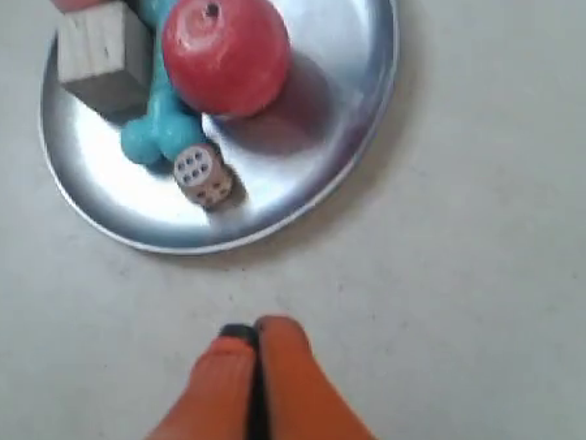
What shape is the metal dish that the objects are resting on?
It is round with a thin rim.
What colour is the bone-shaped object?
Turquoise blue
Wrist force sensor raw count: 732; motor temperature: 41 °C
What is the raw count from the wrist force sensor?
732
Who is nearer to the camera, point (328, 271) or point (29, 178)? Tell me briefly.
point (328, 271)
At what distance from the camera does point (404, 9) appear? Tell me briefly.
Depth: 412 mm.
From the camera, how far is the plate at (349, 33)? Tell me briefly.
Somewhere near 418 mm.
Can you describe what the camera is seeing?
A round, shiny metal plate sits on a pale surface, holding a red apple-like object, a turquoise bone-shaped object, a wooden block and a small die. Part of another reddish object shows at the top edge. The orange and black tips of the gripper are in view at the bottom.
